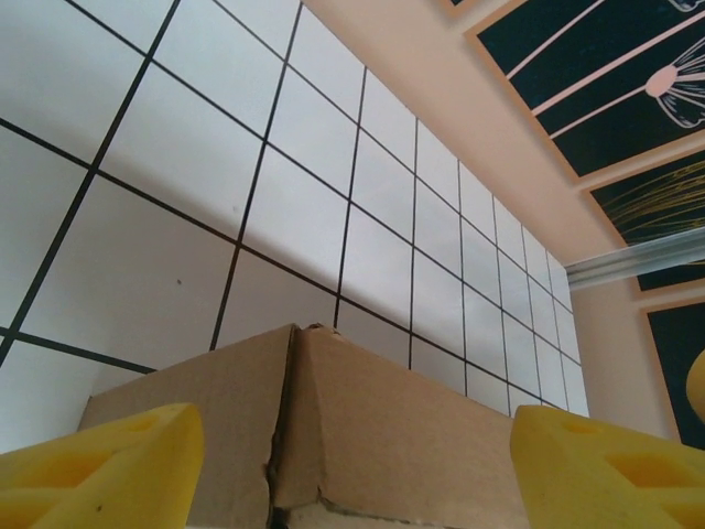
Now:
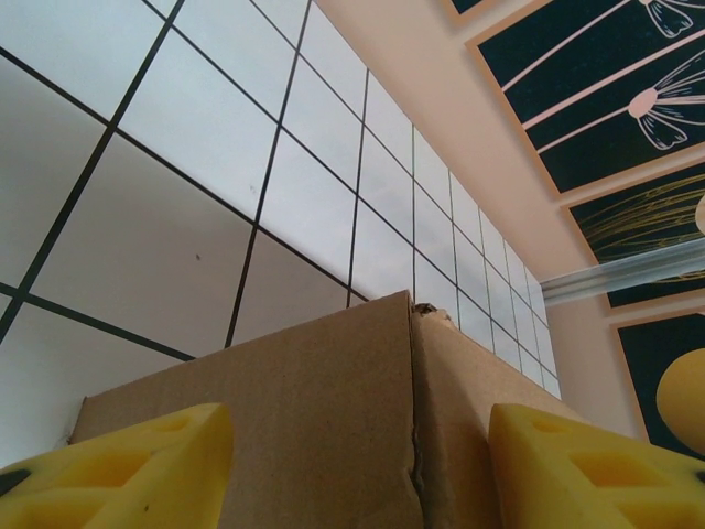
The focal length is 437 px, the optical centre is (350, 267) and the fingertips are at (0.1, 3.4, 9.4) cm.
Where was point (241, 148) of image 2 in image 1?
[224, 170]
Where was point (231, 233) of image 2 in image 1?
[214, 253]
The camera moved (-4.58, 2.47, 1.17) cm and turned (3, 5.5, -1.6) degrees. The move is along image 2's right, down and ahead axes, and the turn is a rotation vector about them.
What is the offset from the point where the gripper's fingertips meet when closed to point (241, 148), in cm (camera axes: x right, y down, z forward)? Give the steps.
In image 1: (224, 170)
Lens distortion: small
Corrected for the turn = (224, 170) rotated by (-3, -5.5, 1.6) degrees = (181, 187)
Disparity in x = 181 - 241 = -60 px
Pixels from centre = 181 - 350 = -169 px
Depth = (focal length * move right - pixels from centre * move ahead) / disparity = (437 * (-4.58) - (-169) * 1.17) / (-60) = (-2001.46 - (-197.73)) / (-60) = -1803.73 / (-60) = 30.1 cm
Right of the camera = (x - centre x) * depth / focal length = (241 - 350) * 30.1 / 437 = -7.5 cm
Down from the camera = (y - centre y) * depth / focal length = (148 - 267) * 30.1 / 437 = -8.2 cm
Offset = (right, down, depth) - fingertips = (-7.5, -8.2, 30.1) - (0.1, 3.4, 9.4) = (-7.6, -11.6, 20.7) cm
Between the fingers? no
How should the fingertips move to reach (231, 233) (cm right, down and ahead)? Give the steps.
In image 1: (214, 253)
Lens distortion: small
Corrected for the turn = (214, 253) rotated by (-3, -5.5, 1.6) degrees = (167, 271)
Disparity in x = 167 - 231 = -64 px
Pixels from centre = 167 - 350 = -183 px
Depth = (focal length * move right - pixels from centre * move ahead) / disparity = (437 * (-4.58) - (-183) * 1.17) / (-64) = (-2001.46 - (-214.11)) / (-64) = -1787.35 / (-64) = 27.9 cm
Right of the camera = (x - centre x) * depth / focal length = (231 - 350) * 27.9 / 437 = -7.6 cm
Down from the camera = (y - centre y) * depth / focal length = (233 - 267) * 27.9 / 437 = -2.2 cm
Offset = (right, down, depth) - fingertips = (-7.6, -2.2, 27.9) - (0.1, 3.4, 9.4) = (-7.7, -5.6, 18.5) cm
Between the fingers? no
